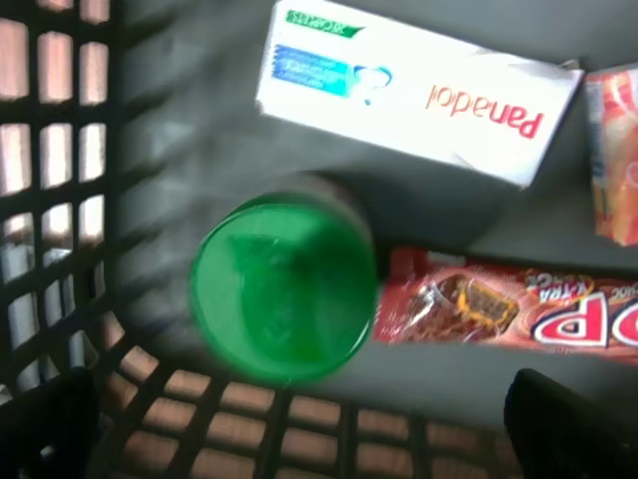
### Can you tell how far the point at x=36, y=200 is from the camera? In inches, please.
6.6 in

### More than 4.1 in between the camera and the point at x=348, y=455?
yes

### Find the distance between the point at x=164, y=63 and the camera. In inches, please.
8.0 in

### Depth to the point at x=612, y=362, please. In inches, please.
9.0 in

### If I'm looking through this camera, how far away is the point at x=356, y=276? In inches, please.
5.4 in

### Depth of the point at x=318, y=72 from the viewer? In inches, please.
7.3 in

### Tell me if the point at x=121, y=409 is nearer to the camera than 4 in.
no

